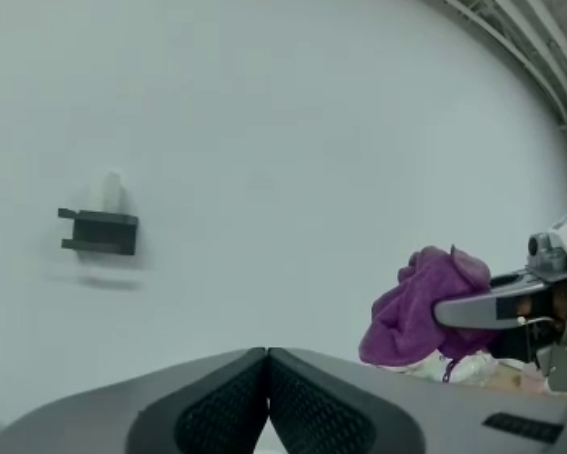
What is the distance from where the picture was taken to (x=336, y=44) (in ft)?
2.328

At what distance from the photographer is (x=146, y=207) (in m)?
0.523

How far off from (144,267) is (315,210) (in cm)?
45.9

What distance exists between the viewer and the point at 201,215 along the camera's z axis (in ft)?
1.851

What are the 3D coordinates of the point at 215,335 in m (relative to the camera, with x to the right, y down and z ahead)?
(-0.168, 0.271, 0.564)

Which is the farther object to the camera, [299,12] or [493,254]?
[493,254]

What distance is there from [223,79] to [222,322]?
2.086ft

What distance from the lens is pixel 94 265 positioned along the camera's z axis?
0.477 metres

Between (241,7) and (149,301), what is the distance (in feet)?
2.936

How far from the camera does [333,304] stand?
673mm

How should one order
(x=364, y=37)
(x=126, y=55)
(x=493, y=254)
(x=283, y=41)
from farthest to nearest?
(x=493, y=254) > (x=364, y=37) > (x=283, y=41) > (x=126, y=55)

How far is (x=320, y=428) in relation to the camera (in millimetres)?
66

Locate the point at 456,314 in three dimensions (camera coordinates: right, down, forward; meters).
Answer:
(0.154, 0.076, 0.186)

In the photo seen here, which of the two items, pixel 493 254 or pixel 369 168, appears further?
pixel 493 254

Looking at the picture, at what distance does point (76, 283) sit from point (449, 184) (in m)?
1.241

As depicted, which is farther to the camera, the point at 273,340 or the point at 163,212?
the point at 273,340

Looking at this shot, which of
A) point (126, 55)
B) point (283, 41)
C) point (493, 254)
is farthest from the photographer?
point (493, 254)

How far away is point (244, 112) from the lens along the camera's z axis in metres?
0.604

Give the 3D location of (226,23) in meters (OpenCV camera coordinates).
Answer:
(-0.160, -0.608, 0.592)

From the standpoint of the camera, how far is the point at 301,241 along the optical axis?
64.5 cm

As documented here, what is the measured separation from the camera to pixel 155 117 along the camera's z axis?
53.1 cm

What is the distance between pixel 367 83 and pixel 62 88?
3.008 feet

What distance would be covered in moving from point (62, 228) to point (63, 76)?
41.2 centimetres
